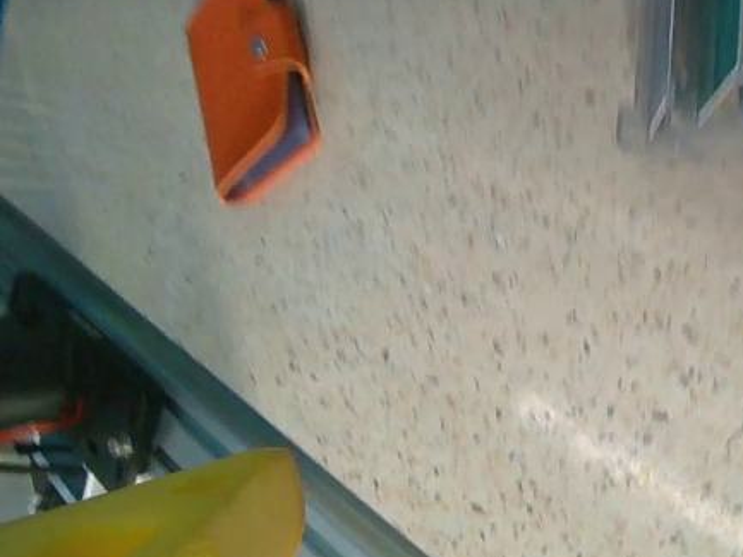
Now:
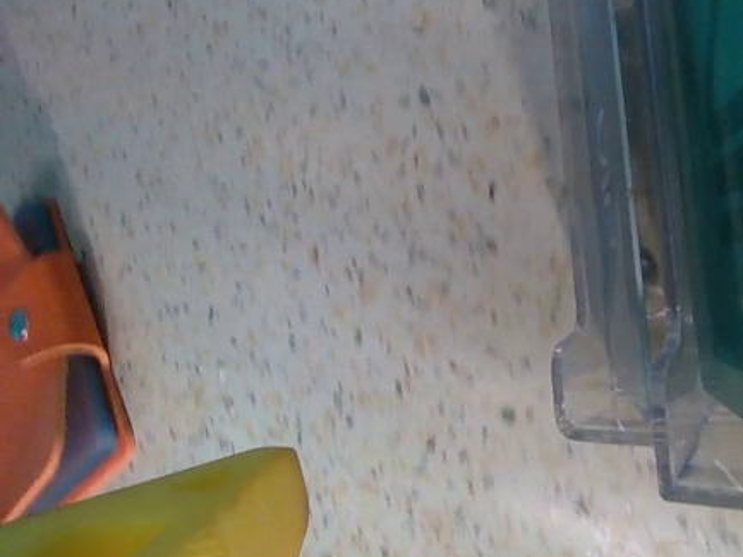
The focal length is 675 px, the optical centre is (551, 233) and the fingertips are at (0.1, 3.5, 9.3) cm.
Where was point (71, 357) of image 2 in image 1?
[289, 70]
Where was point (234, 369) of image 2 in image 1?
[403, 81]
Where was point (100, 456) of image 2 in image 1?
[298, 143]
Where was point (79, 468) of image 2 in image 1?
[285, 146]
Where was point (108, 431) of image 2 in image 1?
[305, 128]
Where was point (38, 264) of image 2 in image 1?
[272, 5]
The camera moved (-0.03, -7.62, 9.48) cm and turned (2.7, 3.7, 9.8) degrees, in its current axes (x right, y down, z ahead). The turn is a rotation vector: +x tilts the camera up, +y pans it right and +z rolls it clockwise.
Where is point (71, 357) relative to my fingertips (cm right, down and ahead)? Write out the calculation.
In image 1: (289, 70)
Lens distortion: small
Corrected for the turn = (289, 70) rotated by (-2.7, -3.7, -9.8) degrees = (218, 150)
Disparity in y = 150 − 357 = -207 px
Pixels from centre = 150 − 233 = -83 px
Depth = (focal length × move down − pixels from centre × move ahead) / disparity = (675 × (-7.62) − (-83) × 9.48) / (-207) = (-5143.5 − (-786.84)) / (-207) = -4356.66 / (-207) = 21.0 cm
Right of the camera ≈ -15.2 cm
Down from the camera ≈ 3.9 cm
From the fingertips = (right, down, depth) − fingertips = (-15.2, 3.9, 21.0) − (0.1, 3.5, 9.3) = (-15.3, 0.4, 11.7) cm
Between the fingers? no
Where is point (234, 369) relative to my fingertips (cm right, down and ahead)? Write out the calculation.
In image 1: (403, 81)
Lens distortion: small
Corrected for the turn = (403, 81) rotated by (-2.7, -3.7, -9.8) degrees = (337, 143)
Disparity in y = 143 − 369 = -226 px
Pixels from centre = 143 − 233 = -90 px
Depth = (focal length × move down − pixels from centre × move ahead) / disparity = (675 × (-7.62) − (-90) × 9.48) / (-226) = (-5143.5 − (-853.2)) / (-226) = -4290.3 / (-226) = 19.0 cm
Right of the camera = (x − centre x) × depth / focal length = (234 − 551) × 19.0 / 675 = -8.9 cm
Down from the camera = (y − centre y) × depth / focal length = (369 − 233) × 19.0 / 675 = 3.8 cm
From the fingertips = (right, down, depth) − fingertips = (-8.9, 3.8, 19.0) − (0.1, 3.5, 9.3) = (-9.0, 0.3, 9.7) cm
Between the fingers? no
